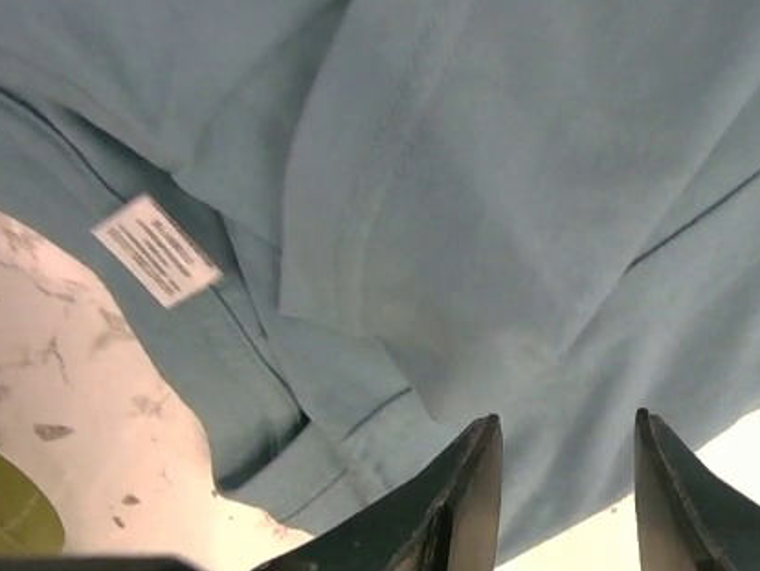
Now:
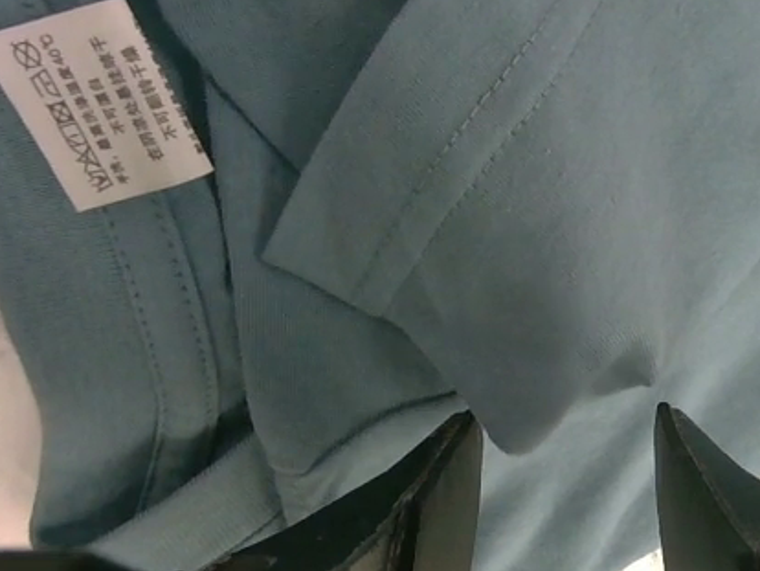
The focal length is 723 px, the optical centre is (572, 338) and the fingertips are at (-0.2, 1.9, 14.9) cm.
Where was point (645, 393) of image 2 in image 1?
[601, 358]
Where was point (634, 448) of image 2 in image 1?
[609, 401]
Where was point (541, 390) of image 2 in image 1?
[469, 379]
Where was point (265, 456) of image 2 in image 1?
[320, 430]
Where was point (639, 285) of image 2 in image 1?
[523, 296]
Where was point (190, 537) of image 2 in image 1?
[298, 480]
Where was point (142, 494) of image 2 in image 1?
[271, 451]
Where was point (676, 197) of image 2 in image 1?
[538, 224]
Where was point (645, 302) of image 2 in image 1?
[531, 307]
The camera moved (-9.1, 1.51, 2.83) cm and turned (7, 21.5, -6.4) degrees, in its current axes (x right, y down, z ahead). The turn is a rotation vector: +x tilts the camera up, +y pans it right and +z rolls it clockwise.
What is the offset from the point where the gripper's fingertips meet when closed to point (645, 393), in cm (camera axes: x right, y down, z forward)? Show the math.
Match in image 1: (601, 358)
Lens distortion: small
Without the rotation = (601, 358) rotated by (-7, -21.5, 6.4) degrees = (311, 439)
Parallax in x = 311 - 645 = -334 px
Pixels from centre = 311 - 572 = -261 px
Depth = (focal length * move right - pixels from centre * move ahead) / parallax = (723 * (-9.1) - (-261) * 2.83) / (-334) = (-6579.3 - (-738.63)) / (-334) = -5840.67 / (-334) = 17.5 cm
Right of the camera = (x - centre x) * depth / focal length = (645 - 572) * 17.5 / 723 = 1.8 cm
Down from the camera = (y - centre y) * depth / focal length = (393 - 338) * 17.5 / 723 = 1.3 cm
Offset = (right, down, depth) - fingertips = (1.8, 1.3, 17.5) - (-0.2, 1.9, 14.9) = (2.0, -0.6, 2.6) cm
Between the fingers? no
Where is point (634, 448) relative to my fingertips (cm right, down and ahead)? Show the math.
Match in image 1: (609, 401)
Lens distortion: small
Without the rotation = (609, 401) rotated by (-7, -21.5, 6.4) degrees = (314, 486)
Parallax in x = 314 - 634 = -320 px
Pixels from centre = 314 - 572 = -258 px
Depth = (focal length * move right - pixels from centre * move ahead) / parallax = (723 * (-9.1) - (-258) * 2.83) / (-320) = (-6579.3 - (-730.14)) / (-320) = -5849.16 / (-320) = 18.3 cm
Right of the camera = (x - centre x) * depth / focal length = (634 - 572) * 18.3 / 723 = 1.6 cm
Down from the camera = (y - centre y) * depth / focal length = (448 - 338) * 18.3 / 723 = 2.8 cm
Offset = (right, down, depth) - fingertips = (1.6, 2.8, 18.3) - (-0.2, 1.9, 14.9) = (1.8, 0.9, 3.4) cm
Between the fingers? no
